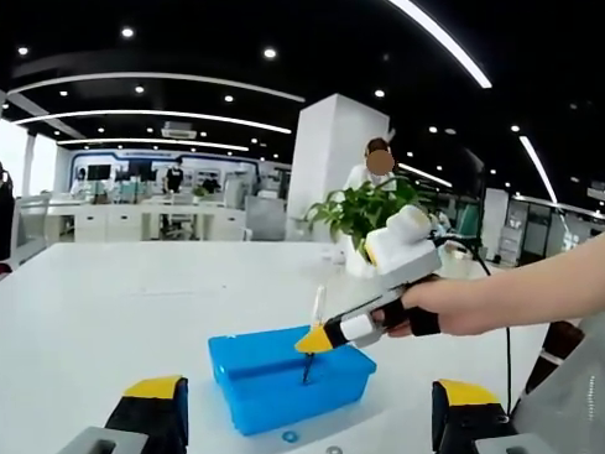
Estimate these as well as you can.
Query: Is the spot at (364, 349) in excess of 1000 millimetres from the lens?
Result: no
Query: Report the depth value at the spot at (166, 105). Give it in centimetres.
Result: It's roughly 381.7 centimetres from the lens.
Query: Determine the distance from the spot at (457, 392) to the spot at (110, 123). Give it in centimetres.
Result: Estimated: 600.7 centimetres.
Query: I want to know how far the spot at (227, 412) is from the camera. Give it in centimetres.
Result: 22.0 centimetres or so.
